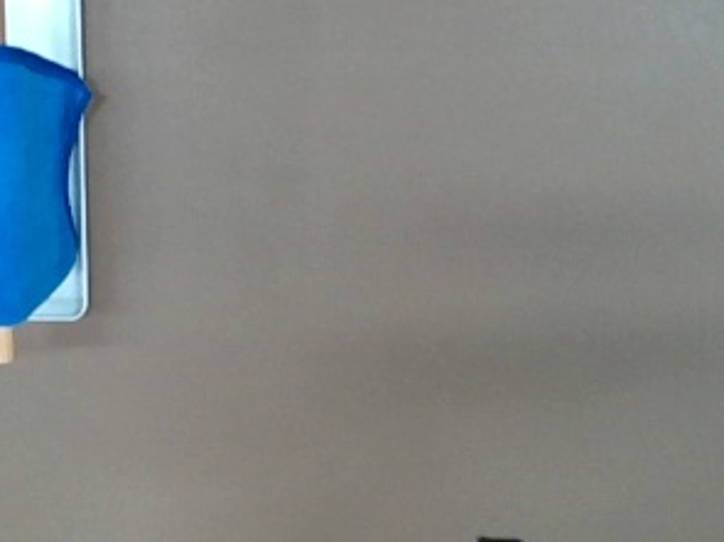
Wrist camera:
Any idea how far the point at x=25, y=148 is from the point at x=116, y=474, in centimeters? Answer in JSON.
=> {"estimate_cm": 24.2}
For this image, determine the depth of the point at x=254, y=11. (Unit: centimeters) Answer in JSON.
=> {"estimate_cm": 59.0}
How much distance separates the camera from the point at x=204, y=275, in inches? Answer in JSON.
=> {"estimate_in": 24.2}
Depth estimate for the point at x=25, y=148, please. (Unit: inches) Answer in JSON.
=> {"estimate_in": 19.9}
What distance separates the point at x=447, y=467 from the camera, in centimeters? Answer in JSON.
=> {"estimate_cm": 65.3}
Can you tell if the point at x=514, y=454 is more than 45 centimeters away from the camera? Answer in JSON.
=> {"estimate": true}
